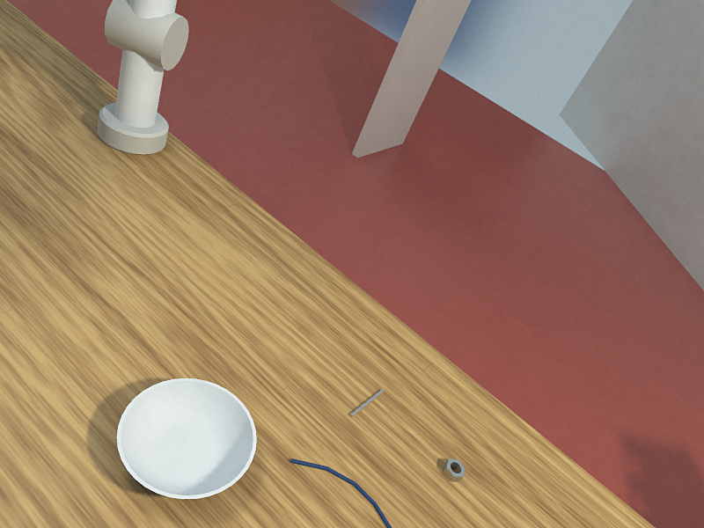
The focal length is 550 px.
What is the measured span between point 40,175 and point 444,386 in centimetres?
55.8

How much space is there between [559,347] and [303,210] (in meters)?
1.187

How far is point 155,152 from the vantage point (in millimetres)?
798

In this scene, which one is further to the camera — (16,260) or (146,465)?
(16,260)

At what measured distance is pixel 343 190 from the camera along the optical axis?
2.546m

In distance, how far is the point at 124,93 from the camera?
74.5 centimetres

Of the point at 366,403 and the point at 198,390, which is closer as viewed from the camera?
the point at 198,390

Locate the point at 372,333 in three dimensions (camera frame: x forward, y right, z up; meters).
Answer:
(0.682, 0.026, -0.087)

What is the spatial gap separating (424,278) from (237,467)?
182.7 centimetres

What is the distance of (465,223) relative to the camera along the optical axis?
2.753 m

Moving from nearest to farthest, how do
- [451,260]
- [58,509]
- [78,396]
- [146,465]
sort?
1. [58,509]
2. [146,465]
3. [78,396]
4. [451,260]

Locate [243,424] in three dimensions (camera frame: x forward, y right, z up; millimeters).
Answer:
(493, -98, -144)

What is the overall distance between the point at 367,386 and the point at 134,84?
19.77 inches

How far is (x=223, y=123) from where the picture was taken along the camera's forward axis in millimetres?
2608

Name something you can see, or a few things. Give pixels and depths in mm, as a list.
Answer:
- bowl [187, 438]: 483 mm
- nut [451, 473]: 553 mm

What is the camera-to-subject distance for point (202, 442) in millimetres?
486

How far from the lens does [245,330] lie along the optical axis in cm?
60.9

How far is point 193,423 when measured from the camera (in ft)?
1.627
